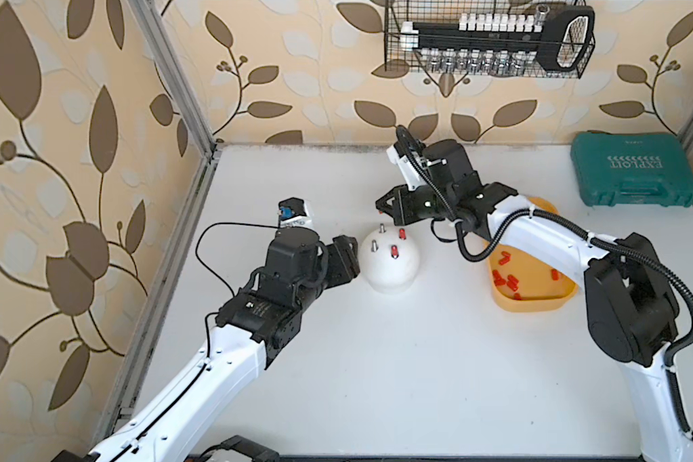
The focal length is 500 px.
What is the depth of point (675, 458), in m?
0.629
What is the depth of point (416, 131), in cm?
122.9
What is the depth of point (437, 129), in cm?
123.4
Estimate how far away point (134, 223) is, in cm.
96.4
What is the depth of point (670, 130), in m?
1.241
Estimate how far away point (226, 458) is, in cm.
63.3
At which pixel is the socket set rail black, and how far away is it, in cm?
(560, 38), 85.6 cm
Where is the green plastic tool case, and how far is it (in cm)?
(613, 169), 112.5 cm
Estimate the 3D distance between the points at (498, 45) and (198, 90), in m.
0.704
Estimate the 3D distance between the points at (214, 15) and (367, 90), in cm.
34.8
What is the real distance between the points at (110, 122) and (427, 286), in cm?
66.6
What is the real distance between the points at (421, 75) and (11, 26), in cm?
71.6
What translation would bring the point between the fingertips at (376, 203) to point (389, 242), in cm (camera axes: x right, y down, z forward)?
2.4, 7.1, -2.6
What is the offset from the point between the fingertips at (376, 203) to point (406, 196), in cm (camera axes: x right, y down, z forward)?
5.6, -1.4, -9.0
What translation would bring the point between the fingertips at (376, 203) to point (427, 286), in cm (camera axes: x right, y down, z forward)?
9.6, 16.5, 6.2
